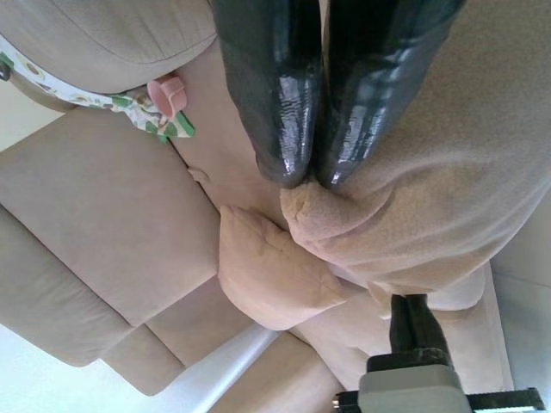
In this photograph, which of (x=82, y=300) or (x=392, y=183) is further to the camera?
(x=82, y=300)

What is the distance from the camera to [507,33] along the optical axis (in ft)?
0.318

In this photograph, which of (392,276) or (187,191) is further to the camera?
(187,191)

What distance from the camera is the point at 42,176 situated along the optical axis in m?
0.828

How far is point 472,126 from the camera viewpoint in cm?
10.1

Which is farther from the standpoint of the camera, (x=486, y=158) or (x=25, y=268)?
(x=25, y=268)

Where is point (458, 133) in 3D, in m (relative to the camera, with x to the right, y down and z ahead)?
(0.052, -0.024, 0.101)

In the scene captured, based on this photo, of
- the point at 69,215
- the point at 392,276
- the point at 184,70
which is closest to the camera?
the point at 392,276

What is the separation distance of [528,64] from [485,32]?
16 mm

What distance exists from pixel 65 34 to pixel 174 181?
1.717 feet

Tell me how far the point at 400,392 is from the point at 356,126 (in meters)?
0.145

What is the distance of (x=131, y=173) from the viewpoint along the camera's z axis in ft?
2.850

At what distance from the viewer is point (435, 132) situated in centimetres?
9.9

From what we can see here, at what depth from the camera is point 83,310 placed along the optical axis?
94.8 centimetres

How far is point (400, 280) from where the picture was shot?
0.641 ft

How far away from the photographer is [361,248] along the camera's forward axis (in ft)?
0.420

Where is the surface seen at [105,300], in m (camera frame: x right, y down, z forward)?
(-0.487, 0.243, 0.969)

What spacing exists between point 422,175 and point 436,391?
105 millimetres

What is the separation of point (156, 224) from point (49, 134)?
327mm

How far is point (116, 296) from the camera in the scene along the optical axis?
973 millimetres

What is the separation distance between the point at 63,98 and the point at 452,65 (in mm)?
803

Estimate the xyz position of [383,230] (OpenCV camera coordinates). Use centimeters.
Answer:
(3.7, 0.6, 12.3)

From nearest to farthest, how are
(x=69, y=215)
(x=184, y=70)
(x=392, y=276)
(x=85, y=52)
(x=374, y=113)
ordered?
(x=374, y=113) < (x=392, y=276) < (x=85, y=52) < (x=184, y=70) < (x=69, y=215)
